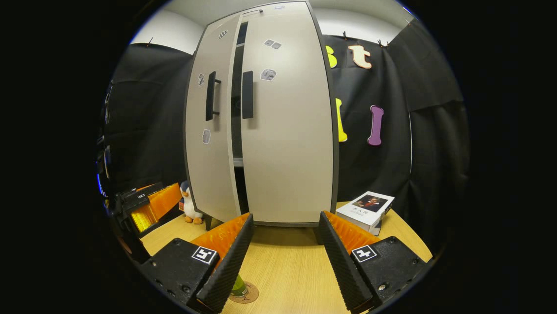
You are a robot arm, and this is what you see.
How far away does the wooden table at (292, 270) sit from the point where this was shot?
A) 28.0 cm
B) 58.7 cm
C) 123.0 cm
A
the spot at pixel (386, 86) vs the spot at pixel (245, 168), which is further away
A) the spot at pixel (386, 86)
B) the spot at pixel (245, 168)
A
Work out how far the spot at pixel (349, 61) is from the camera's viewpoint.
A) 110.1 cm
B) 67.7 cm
B
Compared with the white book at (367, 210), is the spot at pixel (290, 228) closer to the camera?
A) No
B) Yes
A
